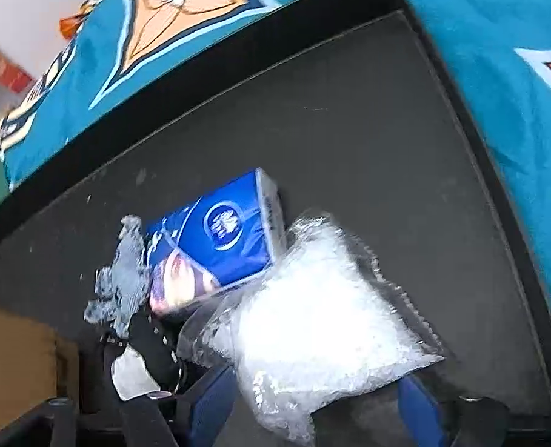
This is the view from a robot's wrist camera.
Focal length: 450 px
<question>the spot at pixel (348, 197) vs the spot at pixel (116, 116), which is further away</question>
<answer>spot at pixel (116, 116)</answer>
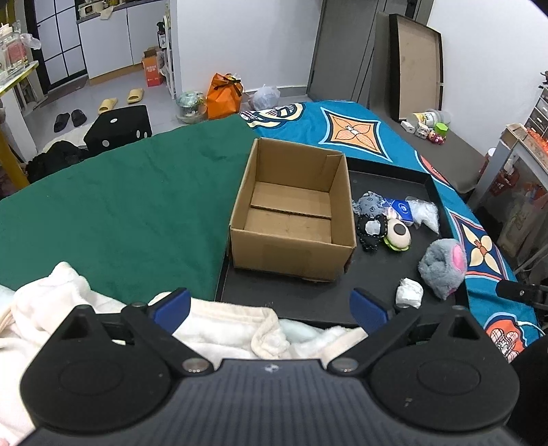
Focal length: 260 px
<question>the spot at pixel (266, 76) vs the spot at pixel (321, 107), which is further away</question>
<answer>spot at pixel (266, 76)</answer>
